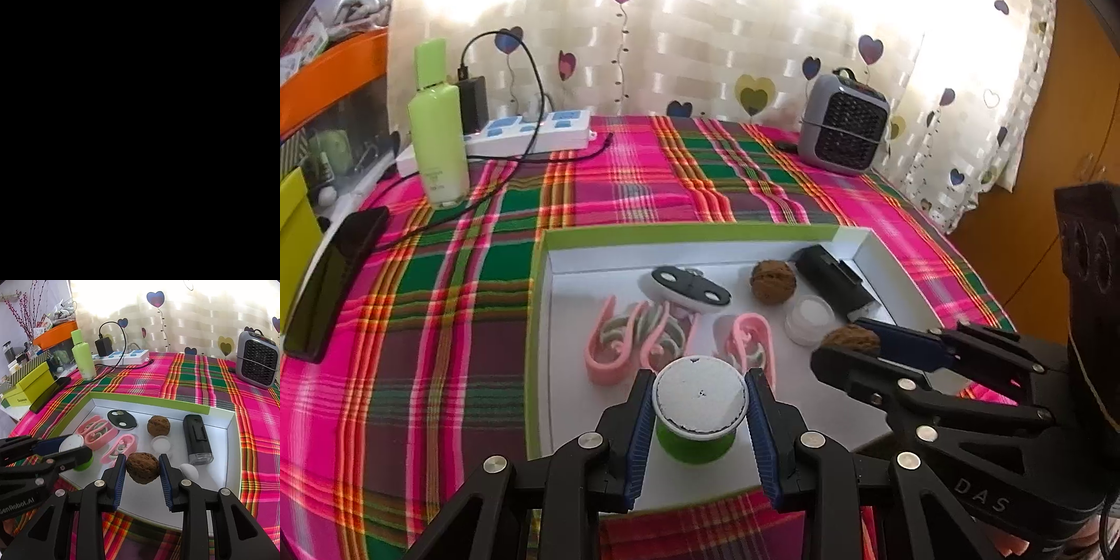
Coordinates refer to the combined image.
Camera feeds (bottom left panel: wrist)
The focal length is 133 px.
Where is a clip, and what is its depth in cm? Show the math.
Location: (133, 445)
Endpoints: (101, 463), (135, 438)
Size in pixels = sqrt((135 - 101)**2 + (463 - 438)**2) = 42 px
Physical size ~ 5.3 cm
Depth = focal length * physical size / size in pixels = 133 * 5.3 / 42 = 16.8 cm
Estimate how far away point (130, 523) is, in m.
0.108
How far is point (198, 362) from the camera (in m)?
0.335
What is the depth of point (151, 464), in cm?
10.4
